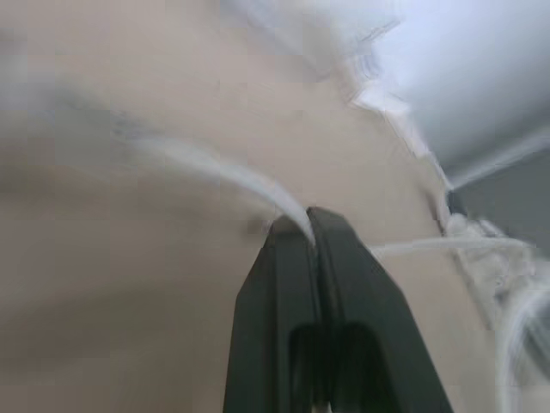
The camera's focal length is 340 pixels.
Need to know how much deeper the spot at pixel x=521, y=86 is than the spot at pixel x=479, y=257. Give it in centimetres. 50.9 centimetres
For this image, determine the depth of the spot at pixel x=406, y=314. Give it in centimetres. 6.3 centimetres
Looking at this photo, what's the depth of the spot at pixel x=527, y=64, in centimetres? 87.0 centimetres
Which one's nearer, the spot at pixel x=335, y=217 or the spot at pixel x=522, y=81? The spot at pixel x=335, y=217
